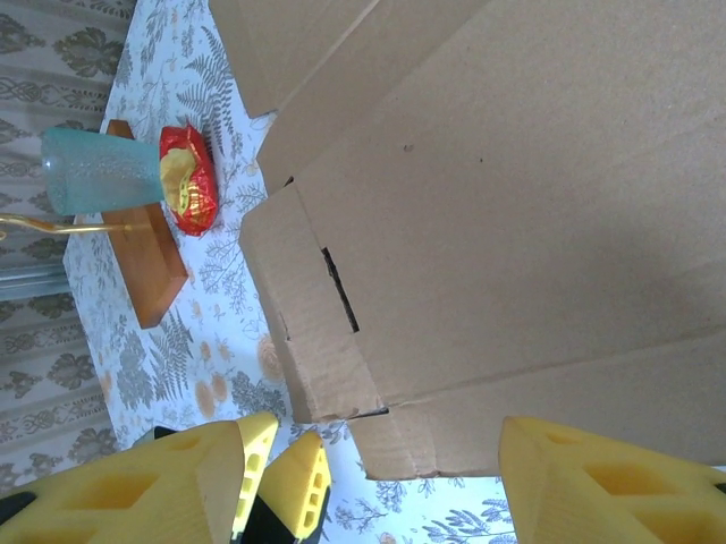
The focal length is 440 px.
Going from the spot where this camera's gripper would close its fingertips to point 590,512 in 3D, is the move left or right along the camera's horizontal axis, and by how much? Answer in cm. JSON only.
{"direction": "right", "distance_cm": 2.9}

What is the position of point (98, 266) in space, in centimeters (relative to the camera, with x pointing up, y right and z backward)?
(0.7, -39.7, -65.0)

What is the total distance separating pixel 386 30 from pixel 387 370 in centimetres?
19.9

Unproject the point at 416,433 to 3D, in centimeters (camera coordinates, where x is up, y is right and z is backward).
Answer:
(-9.7, 3.0, -26.5)

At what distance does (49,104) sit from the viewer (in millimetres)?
529

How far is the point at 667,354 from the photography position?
0.17 m

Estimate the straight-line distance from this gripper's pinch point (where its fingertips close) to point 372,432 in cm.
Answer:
20.9

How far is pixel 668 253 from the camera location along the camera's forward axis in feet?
0.55

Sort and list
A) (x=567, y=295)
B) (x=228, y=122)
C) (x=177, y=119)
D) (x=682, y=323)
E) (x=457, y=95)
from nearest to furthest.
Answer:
(x=682, y=323), (x=567, y=295), (x=457, y=95), (x=228, y=122), (x=177, y=119)

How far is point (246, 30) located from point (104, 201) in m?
0.20

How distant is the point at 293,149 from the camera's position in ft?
1.02

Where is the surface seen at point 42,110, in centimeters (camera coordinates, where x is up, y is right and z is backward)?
(19.6, -39.3, -53.1)

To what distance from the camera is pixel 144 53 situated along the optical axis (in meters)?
0.45

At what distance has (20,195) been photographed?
635 millimetres

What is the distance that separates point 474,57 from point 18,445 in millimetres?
852

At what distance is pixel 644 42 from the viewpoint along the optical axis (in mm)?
165

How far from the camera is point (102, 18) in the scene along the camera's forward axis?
46.7cm

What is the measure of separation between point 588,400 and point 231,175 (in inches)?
12.05

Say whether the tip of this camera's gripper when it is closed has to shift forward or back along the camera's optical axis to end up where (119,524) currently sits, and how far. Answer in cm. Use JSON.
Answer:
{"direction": "back", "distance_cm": 3.7}

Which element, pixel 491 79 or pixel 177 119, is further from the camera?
pixel 177 119

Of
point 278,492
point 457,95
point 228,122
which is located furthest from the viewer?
point 228,122

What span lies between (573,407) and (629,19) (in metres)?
0.16

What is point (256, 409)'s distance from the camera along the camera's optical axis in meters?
0.39

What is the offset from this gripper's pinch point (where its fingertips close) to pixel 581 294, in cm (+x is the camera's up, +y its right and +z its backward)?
(2.6, 9.3, -9.9)

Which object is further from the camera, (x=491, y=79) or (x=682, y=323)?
(x=491, y=79)

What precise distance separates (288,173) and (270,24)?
0.348 feet
